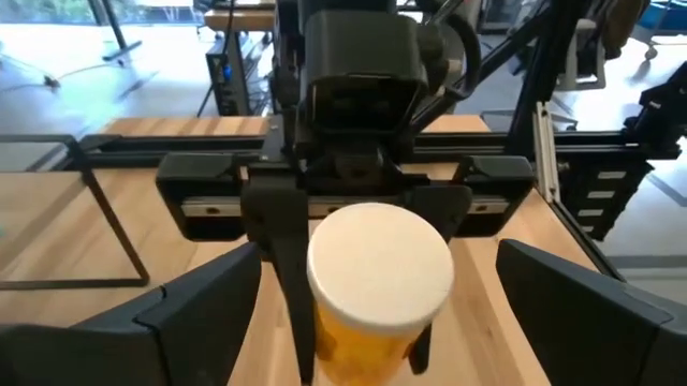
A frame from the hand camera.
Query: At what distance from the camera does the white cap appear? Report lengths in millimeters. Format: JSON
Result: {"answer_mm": 100}
